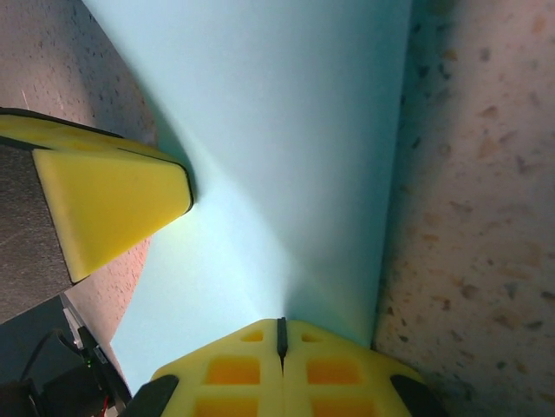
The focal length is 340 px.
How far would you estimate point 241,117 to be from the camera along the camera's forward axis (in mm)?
82

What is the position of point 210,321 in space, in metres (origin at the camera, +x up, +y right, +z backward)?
(-0.044, -0.028, -0.137)

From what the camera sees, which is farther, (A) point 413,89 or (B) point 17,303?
(B) point 17,303

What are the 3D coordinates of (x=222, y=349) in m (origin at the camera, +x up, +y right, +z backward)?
(-0.029, -0.012, -0.072)

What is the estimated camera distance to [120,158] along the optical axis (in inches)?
3.59

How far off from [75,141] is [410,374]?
0.340 ft

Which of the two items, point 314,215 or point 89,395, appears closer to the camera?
point 314,215

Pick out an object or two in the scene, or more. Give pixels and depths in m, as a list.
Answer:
- paper (277,130): 0.074 m

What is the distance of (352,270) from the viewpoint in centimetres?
7.0

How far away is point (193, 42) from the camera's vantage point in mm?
86

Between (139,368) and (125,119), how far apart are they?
0.24m

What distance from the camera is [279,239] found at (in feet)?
0.28

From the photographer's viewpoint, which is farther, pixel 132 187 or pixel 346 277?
pixel 132 187

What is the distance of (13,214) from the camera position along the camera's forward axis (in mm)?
82

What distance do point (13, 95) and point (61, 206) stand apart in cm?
34.6

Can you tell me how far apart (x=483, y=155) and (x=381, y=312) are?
1.44 inches

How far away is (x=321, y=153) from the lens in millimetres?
67

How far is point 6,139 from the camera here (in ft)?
0.26
